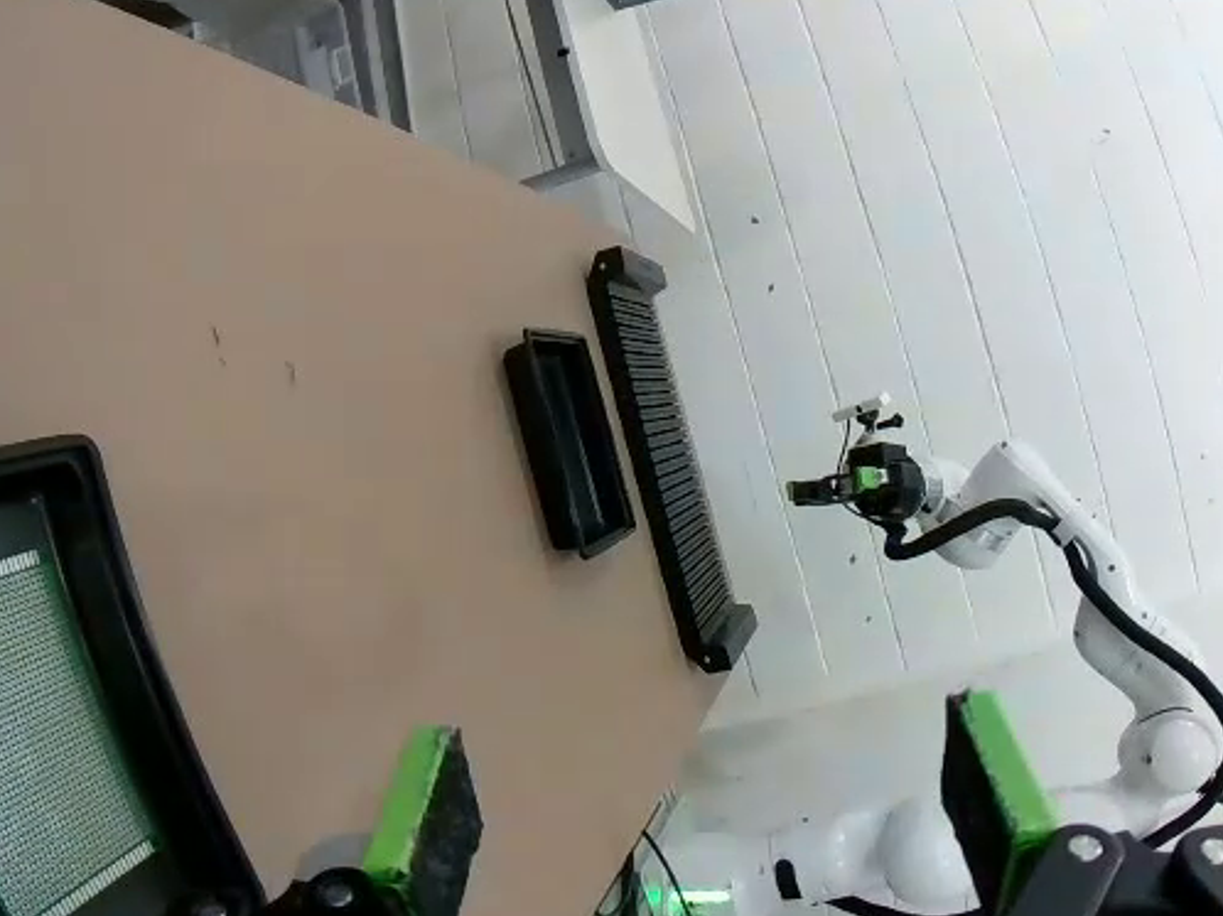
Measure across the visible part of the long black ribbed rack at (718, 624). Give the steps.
Real span ≈ 47.7 cm
Opposite edges: (616, 249), (727, 669)
Apparent span = √((727 − 616)² + (669 − 249)²) = 434 px
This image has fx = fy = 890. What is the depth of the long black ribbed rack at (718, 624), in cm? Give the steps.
Distance = focal length × real span / apparent span = 890 × 47.7 / 434 = 97.8 cm
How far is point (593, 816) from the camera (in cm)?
62.8
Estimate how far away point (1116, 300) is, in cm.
198.2
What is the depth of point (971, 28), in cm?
199.6
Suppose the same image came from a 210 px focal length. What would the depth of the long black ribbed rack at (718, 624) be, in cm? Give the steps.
Distance = focal length × real span / apparent span = 210 × 47.7 / 434 = 23.1 cm
